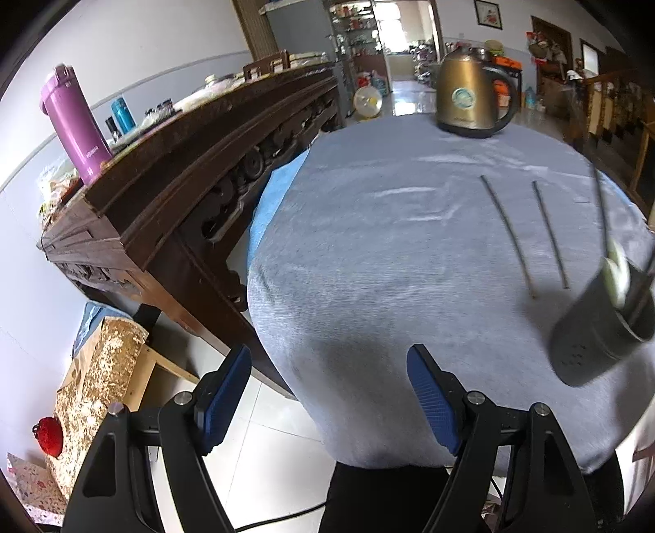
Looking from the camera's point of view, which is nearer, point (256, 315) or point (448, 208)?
point (256, 315)

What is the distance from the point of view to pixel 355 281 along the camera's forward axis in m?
0.26

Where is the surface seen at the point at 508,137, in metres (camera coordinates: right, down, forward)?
(0.460, -0.363, 0.433)

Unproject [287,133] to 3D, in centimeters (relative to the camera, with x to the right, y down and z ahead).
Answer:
(-9.0, -33.8, 49.7)

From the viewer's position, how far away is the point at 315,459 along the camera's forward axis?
2.102 ft

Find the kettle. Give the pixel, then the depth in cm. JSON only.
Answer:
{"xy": [470, 98], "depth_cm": 37.6}

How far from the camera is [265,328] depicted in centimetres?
26.7

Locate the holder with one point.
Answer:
[598,324]

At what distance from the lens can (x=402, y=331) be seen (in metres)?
0.22

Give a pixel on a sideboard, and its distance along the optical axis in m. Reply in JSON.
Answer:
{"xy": [172, 192], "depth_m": 0.245}

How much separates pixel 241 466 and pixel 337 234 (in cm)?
82.6

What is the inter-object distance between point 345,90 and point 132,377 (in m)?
3.26

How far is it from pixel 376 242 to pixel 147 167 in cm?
28.1

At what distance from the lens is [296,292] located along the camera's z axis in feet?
0.89

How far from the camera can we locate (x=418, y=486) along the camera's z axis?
0.594 ft

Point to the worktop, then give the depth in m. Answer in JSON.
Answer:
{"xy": [369, 261], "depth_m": 0.277}

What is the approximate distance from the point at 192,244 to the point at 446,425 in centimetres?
32.9

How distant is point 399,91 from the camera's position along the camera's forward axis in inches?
127.08

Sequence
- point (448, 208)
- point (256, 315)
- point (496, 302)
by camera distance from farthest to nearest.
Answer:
point (448, 208), point (256, 315), point (496, 302)

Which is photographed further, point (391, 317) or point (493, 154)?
point (493, 154)

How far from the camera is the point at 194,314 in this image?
305mm
